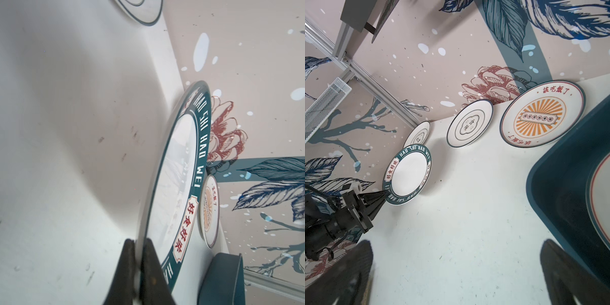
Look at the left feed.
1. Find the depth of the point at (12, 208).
0.106 m
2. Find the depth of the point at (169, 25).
0.336 m
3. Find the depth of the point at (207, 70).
0.371 m
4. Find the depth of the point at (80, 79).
0.154 m
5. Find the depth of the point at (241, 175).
0.524 m
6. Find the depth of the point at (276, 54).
0.322 m
